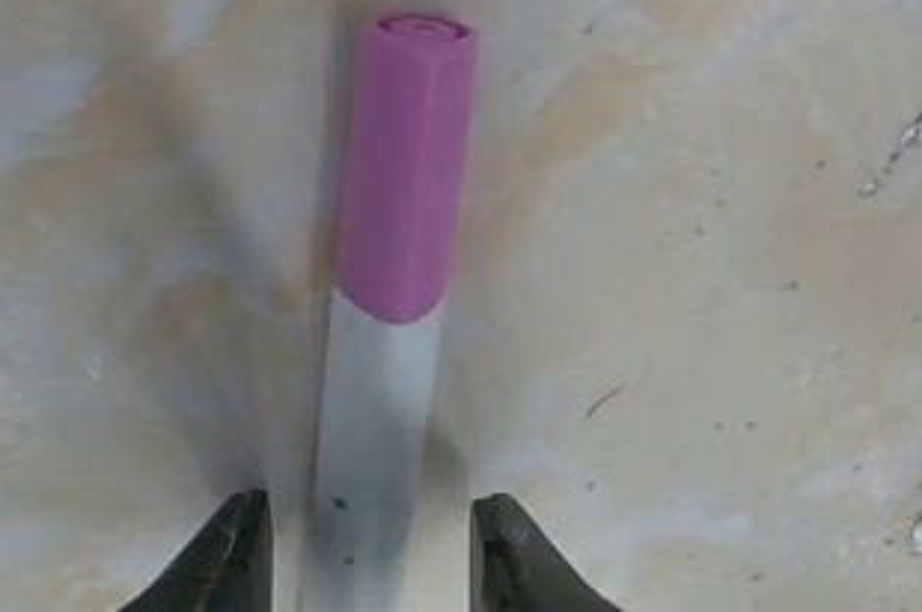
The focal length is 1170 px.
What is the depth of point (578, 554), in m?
0.164
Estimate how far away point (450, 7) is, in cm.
11.9
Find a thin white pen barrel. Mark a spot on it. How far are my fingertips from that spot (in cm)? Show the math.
Where the fingertips would meet: pixel (376, 526), depth ≈ 14.9 cm
Thin white pen barrel: pixel (376, 390), depth ≈ 13.5 cm
Forward = object depth - fingertip depth = 13.5 - 14.9 = -1.4 cm
Right of the fingertips ≈ 0.0 cm
Down from the fingertips ≈ -1.7 cm
Total distance = sqrt(forward^2 + right^2 + down^2) = sqrt((-1.4)^2 + 0.0^2 + (-1.7)^2) = 2.2 cm
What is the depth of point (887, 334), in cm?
15.0
